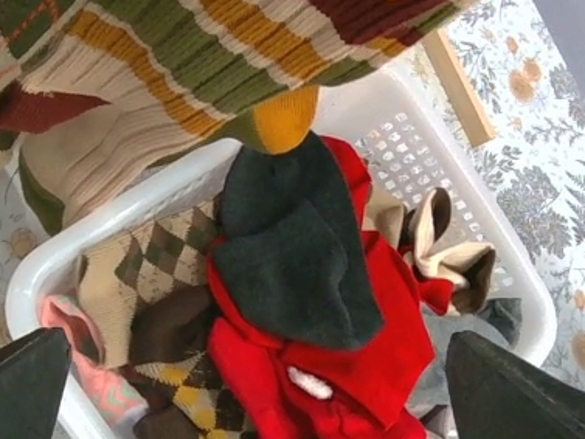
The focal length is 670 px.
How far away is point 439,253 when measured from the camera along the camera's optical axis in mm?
472

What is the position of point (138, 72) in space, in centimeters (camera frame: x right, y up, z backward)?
(-5.6, 5.4, -24.4)

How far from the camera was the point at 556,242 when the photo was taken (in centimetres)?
73.0

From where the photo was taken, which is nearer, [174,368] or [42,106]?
[42,106]

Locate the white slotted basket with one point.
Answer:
(72,402)

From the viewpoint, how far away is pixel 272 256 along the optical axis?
0.401 metres

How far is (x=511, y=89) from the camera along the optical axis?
2.526 ft

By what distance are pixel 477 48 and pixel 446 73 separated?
0.286 ft

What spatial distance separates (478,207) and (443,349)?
123 mm

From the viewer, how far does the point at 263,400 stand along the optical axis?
0.356 meters

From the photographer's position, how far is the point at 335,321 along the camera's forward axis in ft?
1.256

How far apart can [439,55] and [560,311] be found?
0.293m

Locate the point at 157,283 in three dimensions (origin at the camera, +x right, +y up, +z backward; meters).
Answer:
(-0.079, -0.037, -0.387)

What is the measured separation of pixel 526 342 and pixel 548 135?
1.158 ft

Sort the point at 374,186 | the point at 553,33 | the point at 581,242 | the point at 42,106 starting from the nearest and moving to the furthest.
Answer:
the point at 42,106, the point at 374,186, the point at 581,242, the point at 553,33

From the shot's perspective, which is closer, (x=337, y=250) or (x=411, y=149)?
(x=337, y=250)

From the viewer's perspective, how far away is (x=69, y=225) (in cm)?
37.0

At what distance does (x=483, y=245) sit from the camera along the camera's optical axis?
19.73 inches
